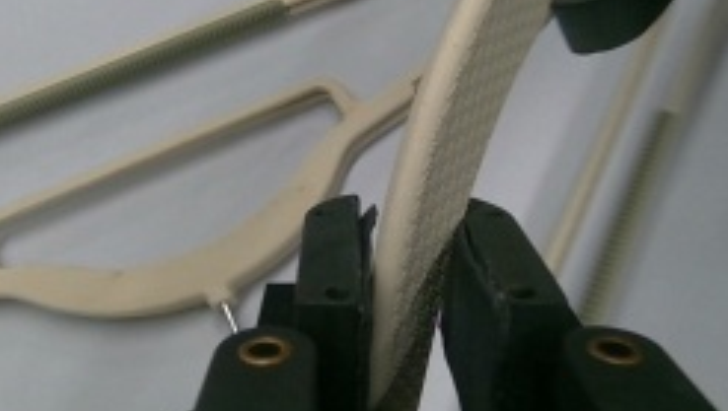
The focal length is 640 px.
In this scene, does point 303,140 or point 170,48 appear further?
point 170,48

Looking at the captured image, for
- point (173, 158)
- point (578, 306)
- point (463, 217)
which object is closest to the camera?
point (463, 217)

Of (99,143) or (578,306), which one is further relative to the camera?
(99,143)

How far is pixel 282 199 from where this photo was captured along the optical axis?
0.24 meters

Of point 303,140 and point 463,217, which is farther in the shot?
point 303,140

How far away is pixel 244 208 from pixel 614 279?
0.436 feet

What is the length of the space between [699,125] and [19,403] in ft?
0.86

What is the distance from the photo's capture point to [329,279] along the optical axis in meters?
0.08

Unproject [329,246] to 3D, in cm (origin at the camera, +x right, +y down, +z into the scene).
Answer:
(-0.5, 0.6, 8.8)

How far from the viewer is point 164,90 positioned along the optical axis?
0.28 metres

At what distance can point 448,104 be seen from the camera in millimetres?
85

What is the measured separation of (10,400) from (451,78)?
0.19m

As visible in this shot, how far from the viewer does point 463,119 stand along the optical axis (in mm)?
90

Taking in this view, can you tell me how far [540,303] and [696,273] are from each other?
6.69 inches

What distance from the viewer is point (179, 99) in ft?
0.89

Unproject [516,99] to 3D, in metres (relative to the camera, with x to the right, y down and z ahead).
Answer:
(0.062, -0.043, 0.264)

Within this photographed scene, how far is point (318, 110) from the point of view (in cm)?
26.5

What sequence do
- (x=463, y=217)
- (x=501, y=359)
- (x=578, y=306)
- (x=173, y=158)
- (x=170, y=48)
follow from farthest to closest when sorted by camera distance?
(x=170, y=48) > (x=173, y=158) > (x=578, y=306) > (x=463, y=217) > (x=501, y=359)

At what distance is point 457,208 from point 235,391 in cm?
4.5

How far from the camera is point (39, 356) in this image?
0.21 metres

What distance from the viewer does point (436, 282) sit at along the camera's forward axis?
0.09 m

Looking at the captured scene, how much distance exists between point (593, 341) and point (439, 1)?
25.3 centimetres

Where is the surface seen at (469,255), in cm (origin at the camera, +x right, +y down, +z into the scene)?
(1.4, 0.7, 8.8)
